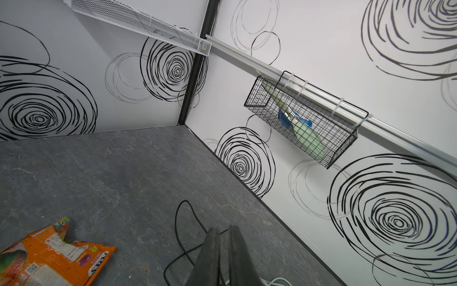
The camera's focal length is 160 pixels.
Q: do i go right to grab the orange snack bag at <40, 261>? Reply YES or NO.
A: NO
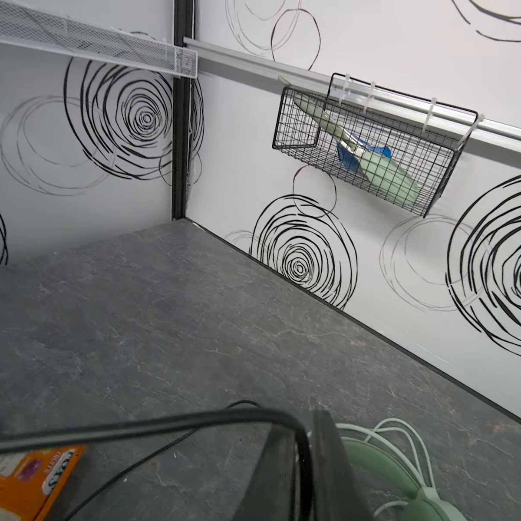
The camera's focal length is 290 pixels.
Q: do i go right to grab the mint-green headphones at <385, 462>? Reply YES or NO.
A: YES
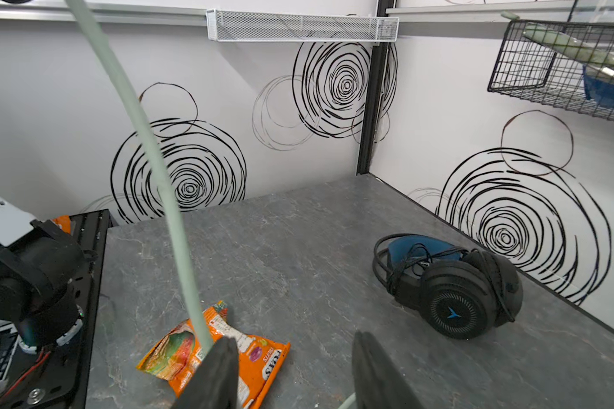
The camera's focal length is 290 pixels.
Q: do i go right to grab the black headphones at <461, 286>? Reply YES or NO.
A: YES
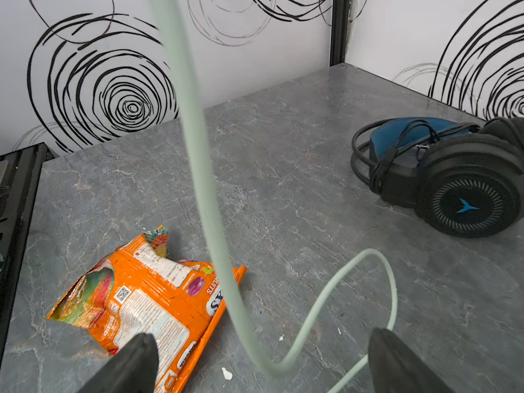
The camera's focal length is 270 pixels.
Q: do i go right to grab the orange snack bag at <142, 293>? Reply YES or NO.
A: NO
